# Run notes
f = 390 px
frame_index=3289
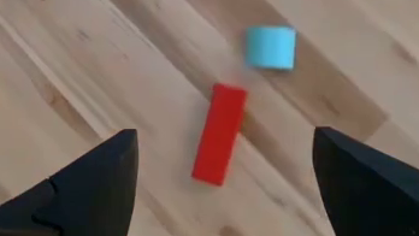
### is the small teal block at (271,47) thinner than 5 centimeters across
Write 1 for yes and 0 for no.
1

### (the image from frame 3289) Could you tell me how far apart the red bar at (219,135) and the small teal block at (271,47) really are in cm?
7.7

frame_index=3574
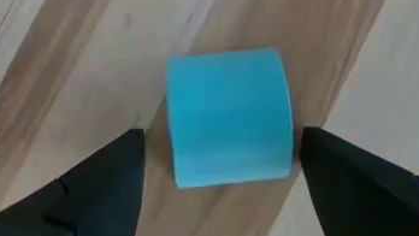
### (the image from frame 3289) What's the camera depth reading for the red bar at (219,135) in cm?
30.1

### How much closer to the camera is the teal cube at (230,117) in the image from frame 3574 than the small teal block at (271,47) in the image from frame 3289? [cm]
19.5

